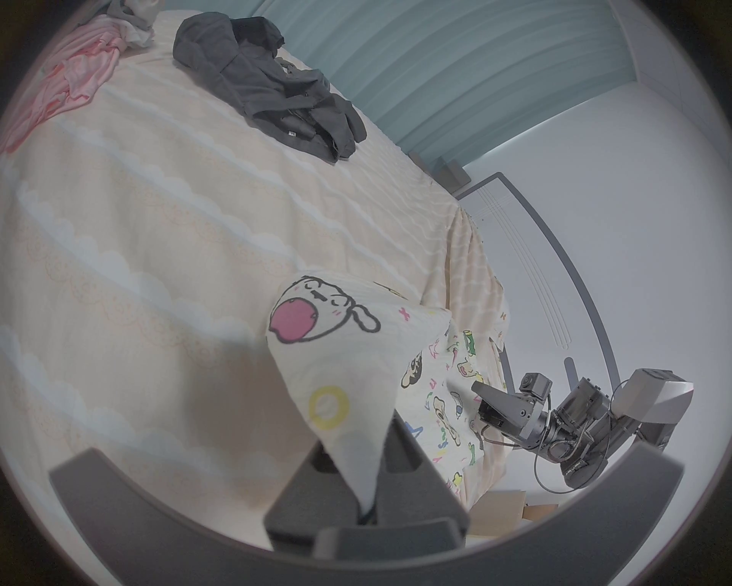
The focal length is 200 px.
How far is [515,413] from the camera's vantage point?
15.6 centimetres

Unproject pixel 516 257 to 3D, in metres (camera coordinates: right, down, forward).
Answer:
(0.750, -0.176, 0.819)

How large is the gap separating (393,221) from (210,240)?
32.0 centimetres

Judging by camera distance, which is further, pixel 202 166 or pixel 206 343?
pixel 202 166

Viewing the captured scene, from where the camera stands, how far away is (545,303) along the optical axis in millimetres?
662

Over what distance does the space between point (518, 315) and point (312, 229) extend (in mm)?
921

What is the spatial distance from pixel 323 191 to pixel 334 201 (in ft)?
0.065

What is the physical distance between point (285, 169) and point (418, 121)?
4.526 ft

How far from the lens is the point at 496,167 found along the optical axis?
42.87 inches

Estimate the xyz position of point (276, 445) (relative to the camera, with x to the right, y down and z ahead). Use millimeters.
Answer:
(-54, 94, 97)

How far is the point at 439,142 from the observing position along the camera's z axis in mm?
1221

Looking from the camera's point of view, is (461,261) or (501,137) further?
(501,137)

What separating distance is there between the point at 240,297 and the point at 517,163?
5.435 feet

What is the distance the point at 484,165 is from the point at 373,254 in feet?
5.108

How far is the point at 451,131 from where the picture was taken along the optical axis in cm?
111.6

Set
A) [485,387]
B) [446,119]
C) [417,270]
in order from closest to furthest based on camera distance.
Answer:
1. [485,387]
2. [417,270]
3. [446,119]

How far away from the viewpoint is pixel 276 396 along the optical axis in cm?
11.3

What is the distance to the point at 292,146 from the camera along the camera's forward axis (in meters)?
0.229

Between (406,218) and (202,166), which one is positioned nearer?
(202,166)

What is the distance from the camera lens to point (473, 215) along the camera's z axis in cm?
108.7

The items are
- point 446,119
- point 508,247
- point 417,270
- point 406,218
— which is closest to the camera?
point 417,270

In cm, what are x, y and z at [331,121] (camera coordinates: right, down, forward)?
(-5.5, -28.0, 25.6)

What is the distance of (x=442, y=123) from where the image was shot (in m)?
1.070
